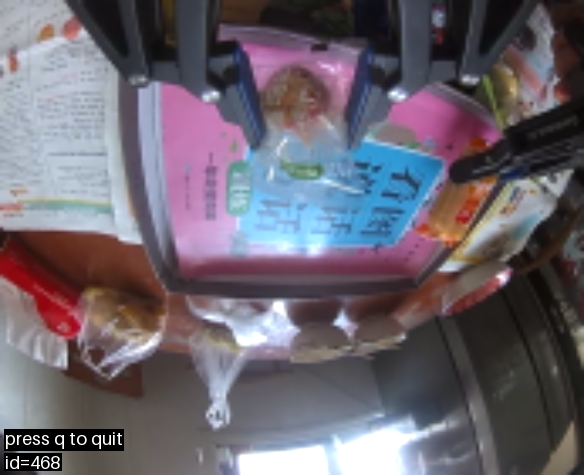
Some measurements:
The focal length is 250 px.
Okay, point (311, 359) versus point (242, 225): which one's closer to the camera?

point (242, 225)

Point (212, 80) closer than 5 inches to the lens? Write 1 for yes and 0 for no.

1

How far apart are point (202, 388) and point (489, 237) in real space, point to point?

48.2 inches

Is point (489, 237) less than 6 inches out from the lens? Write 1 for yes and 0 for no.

0

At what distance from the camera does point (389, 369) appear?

41.3 inches

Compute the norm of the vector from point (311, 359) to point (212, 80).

19.6 inches

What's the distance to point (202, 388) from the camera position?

38.5 inches

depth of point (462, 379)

25.0 inches

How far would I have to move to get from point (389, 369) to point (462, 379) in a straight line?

17.8 inches

